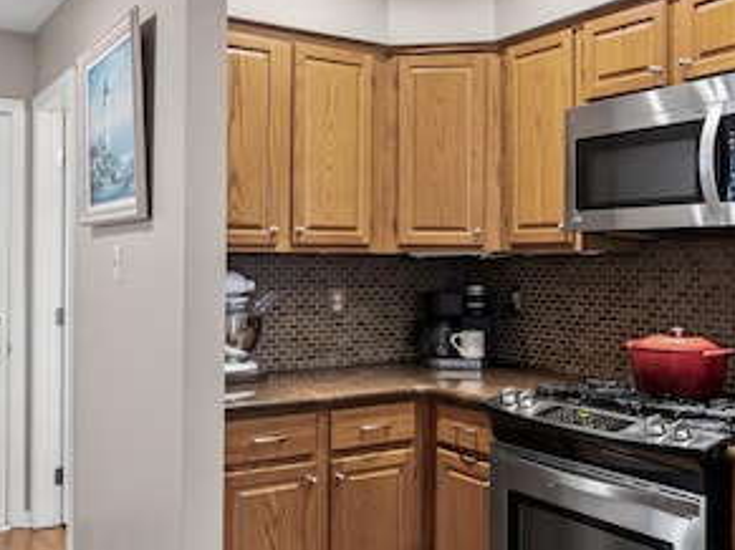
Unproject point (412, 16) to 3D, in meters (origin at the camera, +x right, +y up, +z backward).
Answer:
(0.18, 0.99, -3.31)

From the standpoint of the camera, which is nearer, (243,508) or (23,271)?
(243,508)

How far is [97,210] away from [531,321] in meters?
1.73

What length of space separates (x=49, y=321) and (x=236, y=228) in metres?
1.84

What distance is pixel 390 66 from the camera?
3.31 m

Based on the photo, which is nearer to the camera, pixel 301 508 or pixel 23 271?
pixel 301 508

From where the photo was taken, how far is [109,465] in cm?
308

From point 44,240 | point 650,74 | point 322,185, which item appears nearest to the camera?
point 650,74

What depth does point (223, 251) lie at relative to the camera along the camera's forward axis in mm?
2508

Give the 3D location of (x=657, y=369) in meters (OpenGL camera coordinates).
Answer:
(0.86, -0.28, -2.53)

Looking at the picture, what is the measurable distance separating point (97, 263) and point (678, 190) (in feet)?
6.85

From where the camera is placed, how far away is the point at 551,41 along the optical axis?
2995 mm

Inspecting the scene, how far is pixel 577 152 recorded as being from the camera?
281cm

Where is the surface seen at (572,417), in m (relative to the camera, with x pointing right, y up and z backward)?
(0.58, -0.40, -2.42)

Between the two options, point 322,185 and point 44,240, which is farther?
point 44,240

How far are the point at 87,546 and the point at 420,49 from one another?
2.28 meters

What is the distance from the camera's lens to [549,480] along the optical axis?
2.44 m

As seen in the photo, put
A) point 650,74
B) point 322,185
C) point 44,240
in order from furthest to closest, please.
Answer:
point 44,240 → point 322,185 → point 650,74

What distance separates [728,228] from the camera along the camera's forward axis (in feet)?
7.70

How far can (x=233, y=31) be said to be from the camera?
2.96 m

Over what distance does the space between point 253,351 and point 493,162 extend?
46.0 inches

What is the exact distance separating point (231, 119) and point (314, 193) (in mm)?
394

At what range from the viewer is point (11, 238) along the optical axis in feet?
14.3
